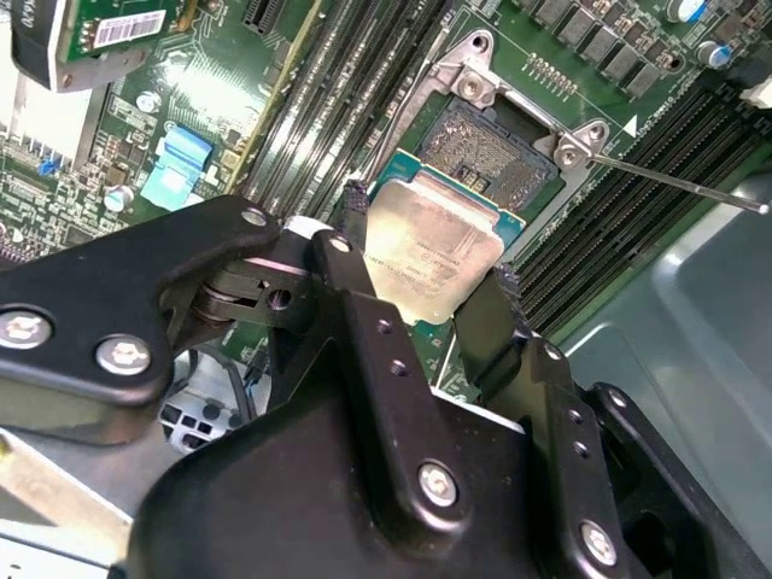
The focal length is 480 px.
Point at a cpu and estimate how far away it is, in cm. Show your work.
Location: (449, 230)
Edges: (368, 210), (480, 280)
Span in pixels = √((480 - 368)² + (280 - 210)²) = 132 px
Actual span ≈ 4.2 cm
Distance = focal length · actual span / span in pixels = 480 · 4.2 / 132 = 15.3 cm
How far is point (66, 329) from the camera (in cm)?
6.0
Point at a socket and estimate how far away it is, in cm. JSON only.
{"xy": [495, 150], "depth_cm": 18.3}
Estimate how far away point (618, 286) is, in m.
0.217
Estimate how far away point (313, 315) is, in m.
0.109
